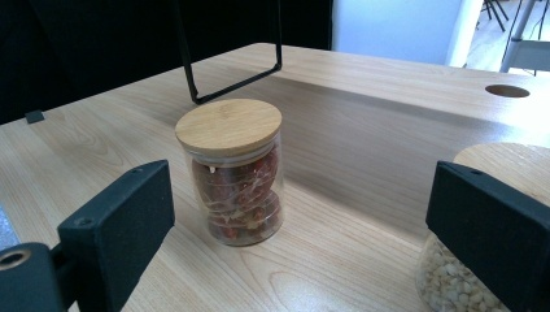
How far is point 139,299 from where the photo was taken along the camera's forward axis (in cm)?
17.3

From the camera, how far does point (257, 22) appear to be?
154.4cm

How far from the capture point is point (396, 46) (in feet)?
5.613

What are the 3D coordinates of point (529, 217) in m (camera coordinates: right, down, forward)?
(0.058, 0.014, 0.063)

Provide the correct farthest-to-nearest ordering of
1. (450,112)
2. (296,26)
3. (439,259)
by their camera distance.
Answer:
(296,26), (450,112), (439,259)

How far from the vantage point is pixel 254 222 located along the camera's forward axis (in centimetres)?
19.3

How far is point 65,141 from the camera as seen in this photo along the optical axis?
0.357 metres

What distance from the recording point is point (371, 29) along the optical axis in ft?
5.732

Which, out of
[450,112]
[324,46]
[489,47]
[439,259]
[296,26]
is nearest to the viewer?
[439,259]

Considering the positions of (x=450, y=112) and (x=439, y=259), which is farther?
(x=450, y=112)

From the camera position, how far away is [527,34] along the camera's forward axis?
1.486m

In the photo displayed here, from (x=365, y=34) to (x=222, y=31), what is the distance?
93.0 cm

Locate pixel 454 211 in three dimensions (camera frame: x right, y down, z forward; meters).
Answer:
(0.055, 0.017, 0.085)

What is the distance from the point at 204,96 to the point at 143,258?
0.385m

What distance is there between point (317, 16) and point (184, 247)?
192.6 cm

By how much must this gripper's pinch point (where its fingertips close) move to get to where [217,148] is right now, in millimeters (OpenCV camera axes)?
(-40, -10, 42)

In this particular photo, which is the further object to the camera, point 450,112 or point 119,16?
point 119,16

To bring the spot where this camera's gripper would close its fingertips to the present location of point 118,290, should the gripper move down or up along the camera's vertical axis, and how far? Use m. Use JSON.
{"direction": "down", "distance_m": 0.024}

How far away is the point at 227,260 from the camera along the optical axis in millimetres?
192

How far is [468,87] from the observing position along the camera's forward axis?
41.2cm

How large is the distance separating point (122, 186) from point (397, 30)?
1925mm

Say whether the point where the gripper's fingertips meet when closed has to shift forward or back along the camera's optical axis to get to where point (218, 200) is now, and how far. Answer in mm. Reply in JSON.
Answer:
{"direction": "forward", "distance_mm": 66}

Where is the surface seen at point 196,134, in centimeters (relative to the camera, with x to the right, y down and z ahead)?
(-4.6, -1.3, 16.8)

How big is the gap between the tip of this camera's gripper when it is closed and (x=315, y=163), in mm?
170

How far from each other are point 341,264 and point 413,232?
0.199ft

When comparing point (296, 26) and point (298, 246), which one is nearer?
point (298, 246)

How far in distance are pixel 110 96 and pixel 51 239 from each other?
1.079 ft
